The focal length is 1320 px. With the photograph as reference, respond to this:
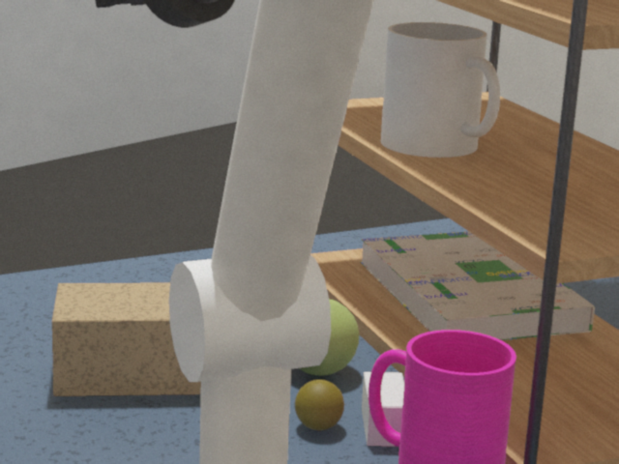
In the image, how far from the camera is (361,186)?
4726 mm

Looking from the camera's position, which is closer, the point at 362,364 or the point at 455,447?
the point at 455,447

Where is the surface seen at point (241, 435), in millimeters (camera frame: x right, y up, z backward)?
(-39, -117, -758)

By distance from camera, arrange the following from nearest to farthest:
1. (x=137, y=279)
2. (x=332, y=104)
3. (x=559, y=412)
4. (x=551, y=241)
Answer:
(x=332, y=104) → (x=551, y=241) → (x=559, y=412) → (x=137, y=279)

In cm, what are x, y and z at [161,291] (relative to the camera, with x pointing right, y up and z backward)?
(-12.8, -5.1, -113.6)

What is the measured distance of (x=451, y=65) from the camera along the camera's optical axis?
3.716 feet

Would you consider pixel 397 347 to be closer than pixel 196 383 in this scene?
No

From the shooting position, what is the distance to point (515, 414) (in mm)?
1059

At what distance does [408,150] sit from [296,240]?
48.1cm

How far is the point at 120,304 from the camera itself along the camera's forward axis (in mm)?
1105

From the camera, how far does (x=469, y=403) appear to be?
905 mm

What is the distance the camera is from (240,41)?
213.33 inches

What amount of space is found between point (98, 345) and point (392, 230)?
531 mm

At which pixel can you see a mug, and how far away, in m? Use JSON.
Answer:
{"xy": [449, 399], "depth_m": 0.905}

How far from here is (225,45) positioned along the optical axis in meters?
5.37

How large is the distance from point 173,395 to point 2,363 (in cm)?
16.1

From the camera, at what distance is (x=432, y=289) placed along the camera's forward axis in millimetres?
1239

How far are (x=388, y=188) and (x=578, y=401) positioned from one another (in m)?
3.65
